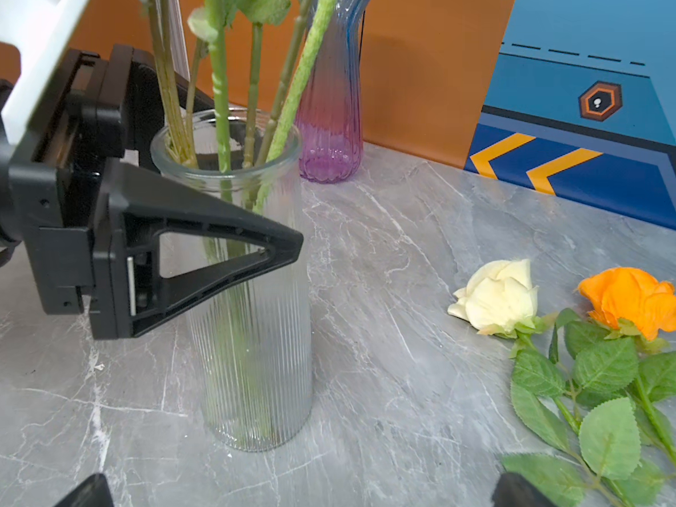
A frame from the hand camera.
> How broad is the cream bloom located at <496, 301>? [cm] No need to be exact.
6 cm
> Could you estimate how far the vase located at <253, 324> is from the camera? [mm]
214 mm
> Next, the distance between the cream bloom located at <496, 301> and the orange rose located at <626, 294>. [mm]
114 mm
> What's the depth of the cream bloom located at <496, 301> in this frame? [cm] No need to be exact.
33 cm
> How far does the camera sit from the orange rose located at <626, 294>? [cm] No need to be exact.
33 cm
